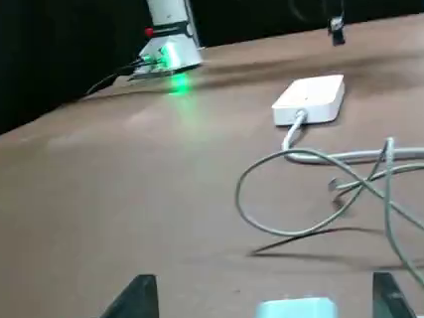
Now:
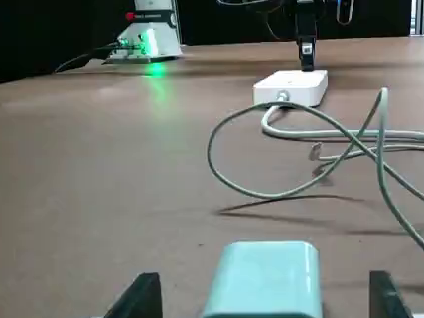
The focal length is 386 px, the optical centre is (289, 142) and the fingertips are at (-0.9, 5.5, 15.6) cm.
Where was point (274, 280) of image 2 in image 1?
out of view
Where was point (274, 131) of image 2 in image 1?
[296, 157]
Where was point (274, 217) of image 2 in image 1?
[300, 255]
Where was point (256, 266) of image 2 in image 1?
out of view
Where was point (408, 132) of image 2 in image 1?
out of view
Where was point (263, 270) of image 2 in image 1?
out of view
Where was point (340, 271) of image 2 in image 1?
[355, 313]
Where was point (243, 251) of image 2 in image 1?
[273, 311]
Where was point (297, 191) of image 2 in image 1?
[319, 227]
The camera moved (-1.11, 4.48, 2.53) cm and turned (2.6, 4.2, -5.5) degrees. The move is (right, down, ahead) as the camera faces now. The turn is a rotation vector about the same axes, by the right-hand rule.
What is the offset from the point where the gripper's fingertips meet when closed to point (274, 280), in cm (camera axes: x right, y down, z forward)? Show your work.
In image 1: out of view, so can't triangulate
Depth by eye ≈ 14.0 cm
Right of the camera = (x - centre x) · depth / focal length = (274 - 289) · 14.0 / 386 = -0.5 cm
Down from the camera = (y - centre y) · depth / focal length = (280 - 142) · 14.0 / 386 = 5.0 cm
From the fingertips = (right, down, depth) - fingertips = (-0.5, 5.0, 14.0) - (-0.9, 5.5, 15.6) = (0.4, -0.5, -1.6) cm
Between the fingers? yes
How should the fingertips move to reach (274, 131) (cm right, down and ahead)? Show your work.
In image 1: (296, 157)
Lens distortion: small
Without the rotation = (296, 157) rotated by (-2.6, -4.2, 5.5) degrees = (265, 174)
Parallax in y = 174 - 131 = 43 px
Pixels from centre = 174 - 142 = 32 px
Depth = (focal length · move down - pixels from centre · move ahead) / parallax = (386 · 4.48 - 32 · 2.53) / 43 = (1729.28 - 80.96) / 43 = 1648.32 / 43 = 38.3 cm
Right of the camera = (x - centre x) · depth / focal length = (274 - 289) · 38.3 / 386 = -1.5 cm
Down from the camera = (y - centre y) · depth / focal length = (131 - 142) · 38.3 / 386 = -1.1 cm
From the fingertips = (right, down, depth) - fingertips = (-1.5, -1.1, 38.3) - (-0.9, 5.5, 15.6) = (-0.6, -6.6, 22.7) cm
Between the fingers? no
